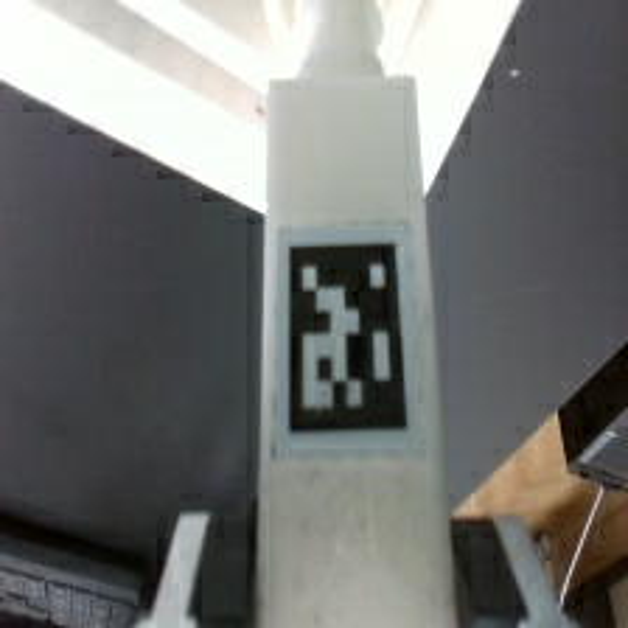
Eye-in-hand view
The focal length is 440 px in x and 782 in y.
**Depth to the surface at (138, 264), please.
a) 64.1 cm
b) 22.0 cm
c) 37.5 cm**
b)

**how much further is the surface at (601, 536) than the surface at (503, 138) from the cam
a) 569.4 cm
b) 194.8 cm
c) 333.0 cm
d) 113.9 cm**
b)

**what depth is the surface at (29, 37) at
a) 2.7 cm
b) 1.2 cm
c) 12.7 cm
d) 5.9 cm**
c)

**Range to the surface at (253, 63)?
a) 14.2 cm
b) 8.0 cm
c) 25.0 cm
d) 44.2 cm**
a)

**Range to the surface at (248, 245)?
a) 13.0 cm
b) 21.0 cm**
b)

**Can you tell how far the surface at (452, 197) is from the camera?
a) 11.4 cm
b) 6.8 cm
c) 4.0 cm
d) 19.2 cm**
d)

**Checking: how far is the surface at (601, 536) from the surface at (138, 264)?
a) 247.1 cm
b) 395.1 cm**
a)

